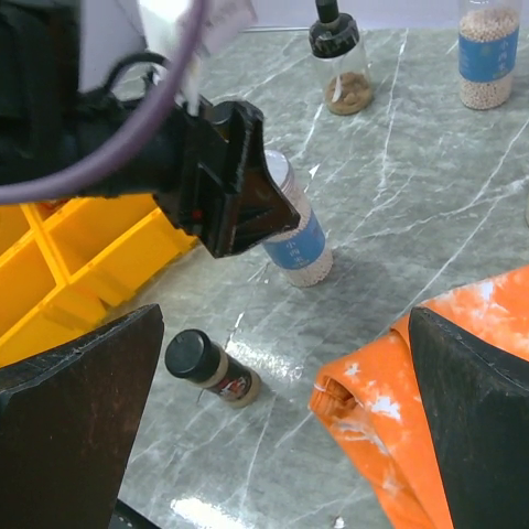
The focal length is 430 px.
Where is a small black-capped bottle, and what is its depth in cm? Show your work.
Location: (197, 360)
Opposite edges: (200, 387), (226, 353)
Span in pixels = √((226 − 200)² + (387 − 353)²) = 43 px
Real span ≈ 3.4 cm
Depth = focal length × real span ÷ span in pixels = 430 × 3.4 ÷ 43 = 34.0 cm
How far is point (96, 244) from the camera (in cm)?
58.2
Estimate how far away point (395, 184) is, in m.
0.50
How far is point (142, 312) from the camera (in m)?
0.13
